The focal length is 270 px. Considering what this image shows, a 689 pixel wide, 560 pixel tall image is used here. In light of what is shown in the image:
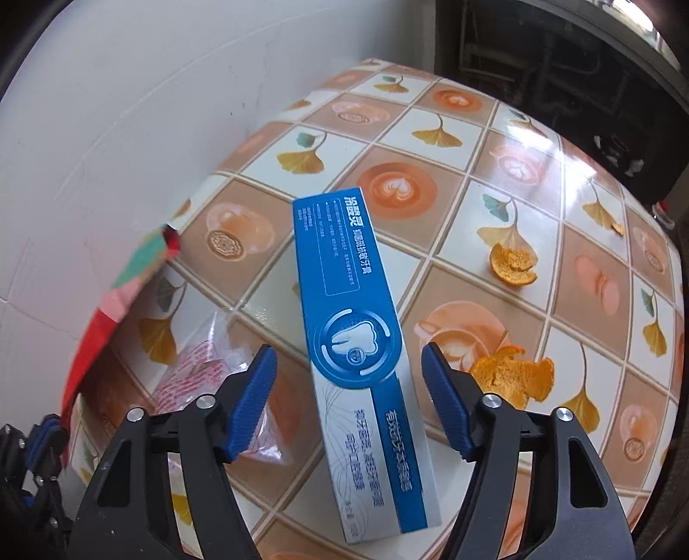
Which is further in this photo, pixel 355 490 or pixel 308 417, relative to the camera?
pixel 308 417

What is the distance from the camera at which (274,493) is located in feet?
0.40

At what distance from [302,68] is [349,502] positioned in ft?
1.60

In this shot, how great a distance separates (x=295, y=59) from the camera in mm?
281

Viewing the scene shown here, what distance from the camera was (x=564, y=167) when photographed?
0.20 metres

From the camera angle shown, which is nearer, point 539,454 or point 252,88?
point 539,454

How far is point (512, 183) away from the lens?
19.9 centimetres

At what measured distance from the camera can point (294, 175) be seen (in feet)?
0.72

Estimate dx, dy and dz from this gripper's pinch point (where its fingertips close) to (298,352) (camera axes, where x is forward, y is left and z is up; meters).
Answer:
(0.029, 0.034, -0.005)

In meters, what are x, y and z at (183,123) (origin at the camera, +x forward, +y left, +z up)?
(0.204, 0.182, 0.174)

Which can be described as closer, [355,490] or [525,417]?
[525,417]

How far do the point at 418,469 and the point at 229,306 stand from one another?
154 mm

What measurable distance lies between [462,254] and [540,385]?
0.10 metres

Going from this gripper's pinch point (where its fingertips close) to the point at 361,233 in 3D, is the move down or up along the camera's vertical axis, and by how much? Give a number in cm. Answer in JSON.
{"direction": "up", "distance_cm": 6.6}

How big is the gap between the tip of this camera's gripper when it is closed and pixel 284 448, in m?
0.07

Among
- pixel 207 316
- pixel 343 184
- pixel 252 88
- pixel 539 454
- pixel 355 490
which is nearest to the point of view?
pixel 539 454

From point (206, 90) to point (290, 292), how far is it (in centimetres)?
25.5

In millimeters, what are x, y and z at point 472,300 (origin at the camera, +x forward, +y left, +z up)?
(161, -78, -10)

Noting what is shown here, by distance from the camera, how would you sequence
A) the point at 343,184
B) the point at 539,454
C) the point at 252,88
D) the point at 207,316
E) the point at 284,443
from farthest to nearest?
the point at 252,88 > the point at 343,184 > the point at 207,316 > the point at 284,443 > the point at 539,454

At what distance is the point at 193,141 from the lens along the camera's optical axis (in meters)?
0.23

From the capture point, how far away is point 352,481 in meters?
0.09

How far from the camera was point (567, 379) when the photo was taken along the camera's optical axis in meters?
0.13

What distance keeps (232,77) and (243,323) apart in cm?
28.8

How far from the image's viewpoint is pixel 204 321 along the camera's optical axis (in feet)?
0.55

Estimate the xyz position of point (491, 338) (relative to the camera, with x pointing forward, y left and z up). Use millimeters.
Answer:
(149, -88, -34)

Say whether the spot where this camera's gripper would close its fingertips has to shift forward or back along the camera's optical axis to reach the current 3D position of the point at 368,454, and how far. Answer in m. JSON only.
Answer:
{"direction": "back", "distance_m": 0.030}

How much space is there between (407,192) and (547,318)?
145 mm
